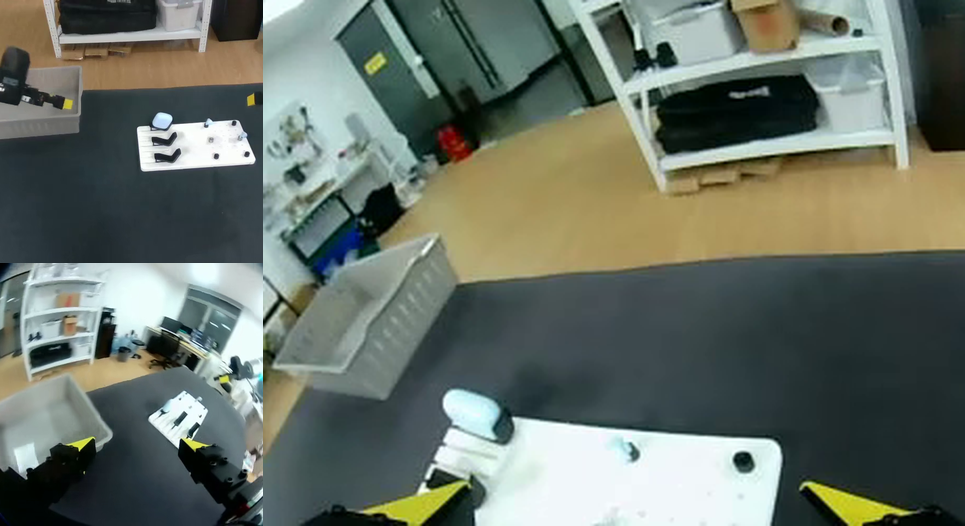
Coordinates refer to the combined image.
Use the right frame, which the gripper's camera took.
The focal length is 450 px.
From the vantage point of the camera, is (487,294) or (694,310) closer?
(694,310)

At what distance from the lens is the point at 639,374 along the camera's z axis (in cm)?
34.7

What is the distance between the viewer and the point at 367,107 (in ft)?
13.012

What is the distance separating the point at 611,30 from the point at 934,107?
7.637ft

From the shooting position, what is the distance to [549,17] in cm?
327.6

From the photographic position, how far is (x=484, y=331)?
496mm

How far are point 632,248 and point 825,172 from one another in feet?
2.982

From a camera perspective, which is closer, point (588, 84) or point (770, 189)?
point (770, 189)

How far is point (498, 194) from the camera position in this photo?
3160 mm

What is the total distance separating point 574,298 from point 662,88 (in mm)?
2029

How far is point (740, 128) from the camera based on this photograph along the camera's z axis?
1878 mm

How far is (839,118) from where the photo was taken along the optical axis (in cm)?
168.3

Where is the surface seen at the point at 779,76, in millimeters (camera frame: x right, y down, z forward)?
(740, -904, 1854)

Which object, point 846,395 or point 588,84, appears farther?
point 588,84

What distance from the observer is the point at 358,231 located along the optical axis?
3403mm

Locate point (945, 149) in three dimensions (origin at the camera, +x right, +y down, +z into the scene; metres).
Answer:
(1.437, -0.580, 1.537)

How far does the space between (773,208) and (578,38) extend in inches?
100.38
